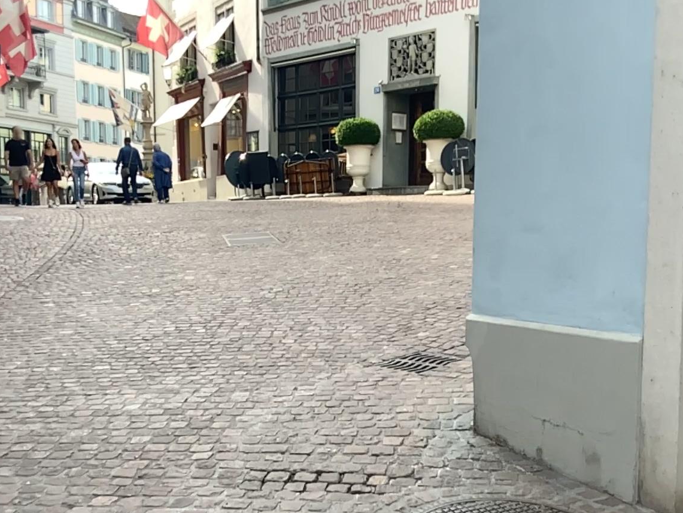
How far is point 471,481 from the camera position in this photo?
382 cm

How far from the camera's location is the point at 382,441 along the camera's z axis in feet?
14.2

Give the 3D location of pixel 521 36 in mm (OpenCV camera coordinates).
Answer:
(746, -907, 4057)

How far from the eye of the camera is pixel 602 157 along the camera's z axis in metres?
3.68

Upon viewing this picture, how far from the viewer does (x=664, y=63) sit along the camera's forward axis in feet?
11.2

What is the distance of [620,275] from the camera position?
11.8ft

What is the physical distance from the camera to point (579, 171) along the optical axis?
12.5ft

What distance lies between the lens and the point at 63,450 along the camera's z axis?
14.4 ft

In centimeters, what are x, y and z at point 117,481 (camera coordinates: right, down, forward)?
(-94, 94, 393)

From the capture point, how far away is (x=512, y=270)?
13.5ft

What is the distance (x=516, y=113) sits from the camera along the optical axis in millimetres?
4076

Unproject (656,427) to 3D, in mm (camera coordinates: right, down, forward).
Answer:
(1149, 626, 3476)
